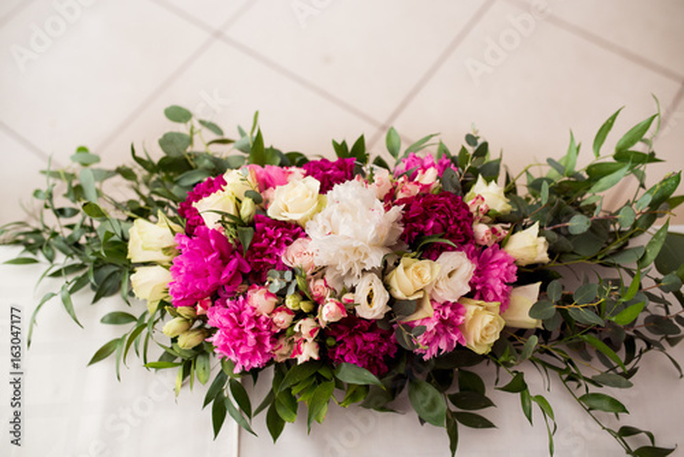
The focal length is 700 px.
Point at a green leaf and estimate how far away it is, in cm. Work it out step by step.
Pixel: (356, 375)
Edge pixels: (335, 370), (382, 383)
Apparent size = sqrt((382 - 335)^2 + (383 - 370)^2) = 49 px
Actual size: about 5.6 cm
Distance = focal length * actual size / apparent size = 700 * 5.6 / 49 = 80.0 cm
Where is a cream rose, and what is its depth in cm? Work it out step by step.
Pixel: (297, 201)
Edge pixels: (268, 214), (319, 189)
Apparent size = sqrt((319 - 268)^2 + (214 - 189)^2) = 57 px
Actual size: about 6.6 cm
Distance = focal length * actual size / apparent size = 700 * 6.6 / 57 = 81.1 cm
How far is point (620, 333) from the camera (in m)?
0.89
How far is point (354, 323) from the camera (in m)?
0.81
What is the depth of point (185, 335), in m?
0.84
